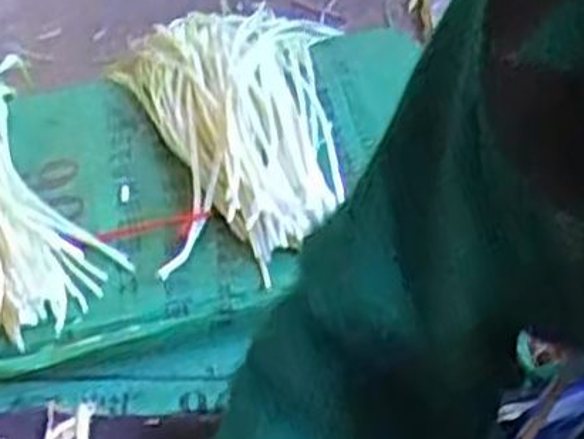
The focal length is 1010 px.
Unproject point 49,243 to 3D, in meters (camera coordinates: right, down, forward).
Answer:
(-0.197, 0.019, 0.811)

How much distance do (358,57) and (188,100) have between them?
17.9 cm

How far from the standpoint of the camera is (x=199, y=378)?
31.93 inches

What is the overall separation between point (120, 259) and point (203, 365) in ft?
0.368

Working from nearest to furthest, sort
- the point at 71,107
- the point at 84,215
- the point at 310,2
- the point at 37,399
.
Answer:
the point at 37,399, the point at 84,215, the point at 71,107, the point at 310,2

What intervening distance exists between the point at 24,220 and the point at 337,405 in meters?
0.562

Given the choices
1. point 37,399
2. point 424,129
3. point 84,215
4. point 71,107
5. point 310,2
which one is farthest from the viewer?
point 310,2

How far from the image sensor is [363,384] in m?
0.331

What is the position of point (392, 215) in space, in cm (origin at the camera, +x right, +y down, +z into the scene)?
(3.2, -0.1, 32.9)

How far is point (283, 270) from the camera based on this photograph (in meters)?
0.802

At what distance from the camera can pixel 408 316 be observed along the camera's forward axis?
32.6 centimetres

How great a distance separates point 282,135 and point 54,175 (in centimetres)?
21.0

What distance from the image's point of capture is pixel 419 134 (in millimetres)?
320

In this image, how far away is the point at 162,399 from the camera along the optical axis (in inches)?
31.82

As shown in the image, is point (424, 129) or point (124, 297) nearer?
point (424, 129)

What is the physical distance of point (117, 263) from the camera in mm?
823

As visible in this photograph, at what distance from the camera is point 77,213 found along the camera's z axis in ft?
2.879

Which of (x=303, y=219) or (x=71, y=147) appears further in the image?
(x=71, y=147)

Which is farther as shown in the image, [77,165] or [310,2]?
[310,2]

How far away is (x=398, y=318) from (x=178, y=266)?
50.3 centimetres

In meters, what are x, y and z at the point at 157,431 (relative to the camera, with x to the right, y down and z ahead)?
(-0.058, 0.091, 0.430)

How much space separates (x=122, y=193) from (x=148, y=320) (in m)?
0.148

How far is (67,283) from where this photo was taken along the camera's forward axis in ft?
2.609
